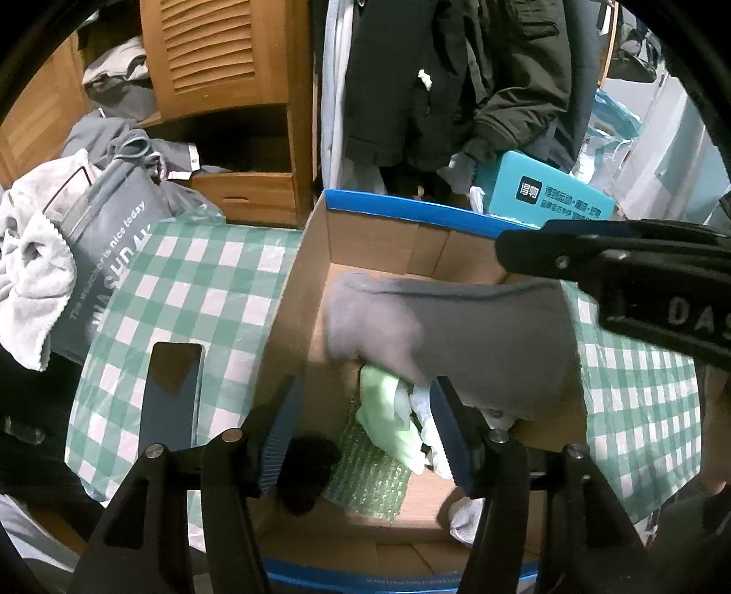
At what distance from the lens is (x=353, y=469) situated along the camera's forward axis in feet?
0.708

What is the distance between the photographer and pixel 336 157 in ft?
1.847

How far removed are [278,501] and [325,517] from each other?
4.4 centimetres

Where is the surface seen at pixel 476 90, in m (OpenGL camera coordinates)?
(0.224, 0.433, -0.400)

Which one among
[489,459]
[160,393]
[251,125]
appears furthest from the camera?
[251,125]

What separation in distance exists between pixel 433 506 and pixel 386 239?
27.2cm

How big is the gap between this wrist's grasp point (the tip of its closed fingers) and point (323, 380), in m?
0.147

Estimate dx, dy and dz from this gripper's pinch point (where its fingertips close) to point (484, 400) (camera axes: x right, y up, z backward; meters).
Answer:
(0.093, -0.036, -0.062)

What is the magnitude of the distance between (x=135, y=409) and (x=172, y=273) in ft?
0.617

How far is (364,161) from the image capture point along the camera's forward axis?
482 millimetres

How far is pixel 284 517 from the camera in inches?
7.64

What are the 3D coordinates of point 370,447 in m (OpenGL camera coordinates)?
(0.006, -0.123, -0.226)

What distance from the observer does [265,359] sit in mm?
165

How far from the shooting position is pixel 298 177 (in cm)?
68.2

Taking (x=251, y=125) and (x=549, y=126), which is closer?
(x=549, y=126)

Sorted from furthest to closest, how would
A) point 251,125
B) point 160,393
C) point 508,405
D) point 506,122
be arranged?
point 251,125 → point 506,122 → point 160,393 → point 508,405

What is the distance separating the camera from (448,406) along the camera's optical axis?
90 mm

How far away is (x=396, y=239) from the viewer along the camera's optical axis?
285mm

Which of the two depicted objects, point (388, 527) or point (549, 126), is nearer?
point (388, 527)

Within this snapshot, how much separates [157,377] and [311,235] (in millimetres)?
238

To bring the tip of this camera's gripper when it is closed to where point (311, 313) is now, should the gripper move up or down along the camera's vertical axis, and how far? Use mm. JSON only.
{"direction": "up", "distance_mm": 29}

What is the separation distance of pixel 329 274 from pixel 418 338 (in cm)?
15.1

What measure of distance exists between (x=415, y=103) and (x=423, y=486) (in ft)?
1.942

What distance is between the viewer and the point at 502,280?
312mm

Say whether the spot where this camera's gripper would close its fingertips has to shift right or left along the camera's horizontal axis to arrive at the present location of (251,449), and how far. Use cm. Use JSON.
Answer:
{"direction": "left", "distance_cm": 3.2}

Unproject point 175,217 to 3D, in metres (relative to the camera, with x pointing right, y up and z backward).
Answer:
(-0.333, 0.160, -0.394)

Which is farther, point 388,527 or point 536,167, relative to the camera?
point 536,167
